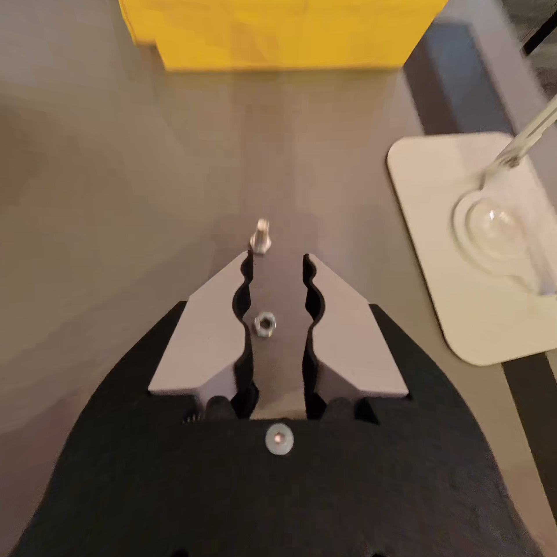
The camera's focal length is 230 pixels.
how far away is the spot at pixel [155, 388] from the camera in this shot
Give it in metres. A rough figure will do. 0.06
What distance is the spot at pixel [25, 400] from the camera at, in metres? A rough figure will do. 0.16
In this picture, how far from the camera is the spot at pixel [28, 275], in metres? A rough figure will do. 0.18
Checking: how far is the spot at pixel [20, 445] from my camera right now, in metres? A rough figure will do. 0.15
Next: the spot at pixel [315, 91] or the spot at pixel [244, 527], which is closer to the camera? spot at pixel [244, 527]
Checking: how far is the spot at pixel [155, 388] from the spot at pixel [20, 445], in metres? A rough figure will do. 0.18
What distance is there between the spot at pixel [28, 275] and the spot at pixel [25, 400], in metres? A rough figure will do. 0.09
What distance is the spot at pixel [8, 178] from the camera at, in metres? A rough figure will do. 0.19
